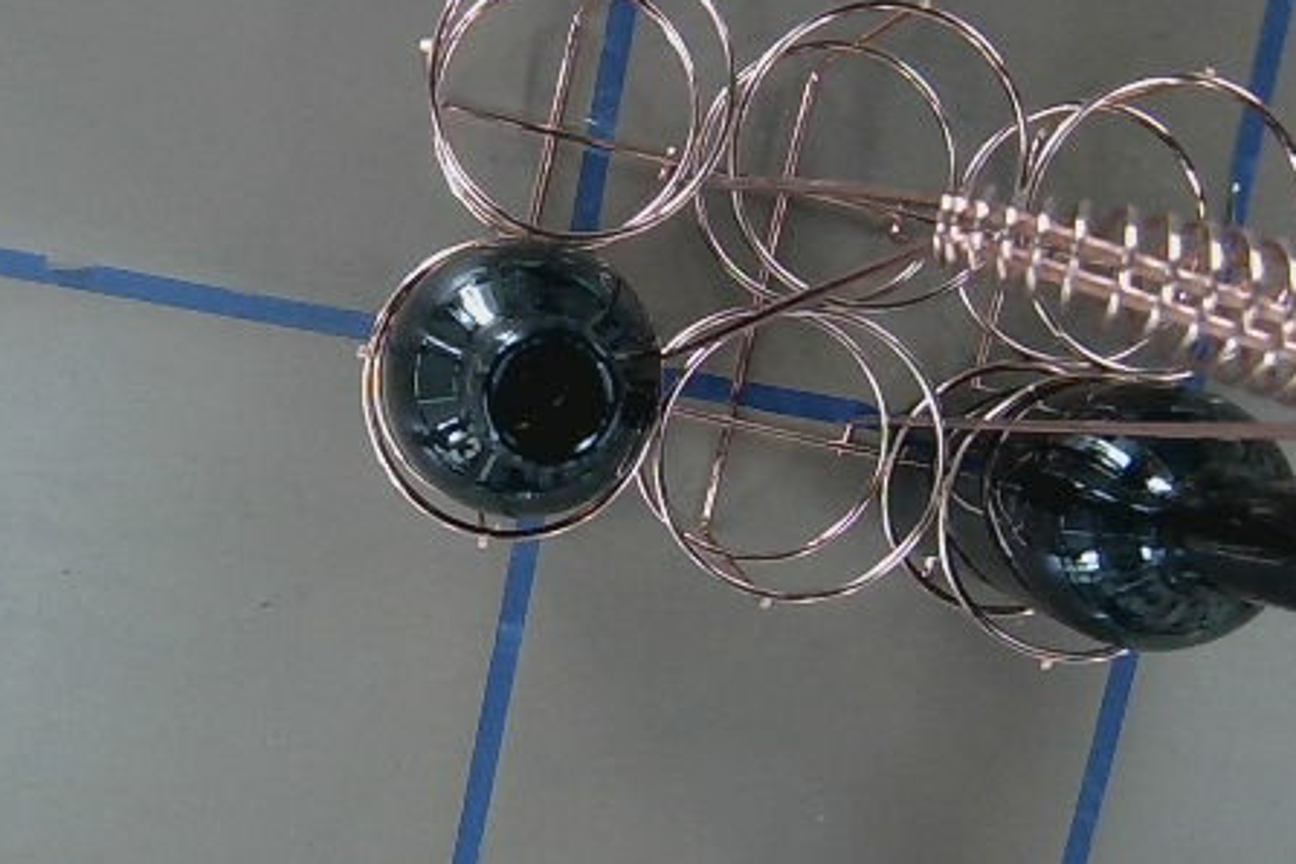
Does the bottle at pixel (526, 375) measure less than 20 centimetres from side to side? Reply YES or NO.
YES
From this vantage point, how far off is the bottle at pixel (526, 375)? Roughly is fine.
0.24 metres
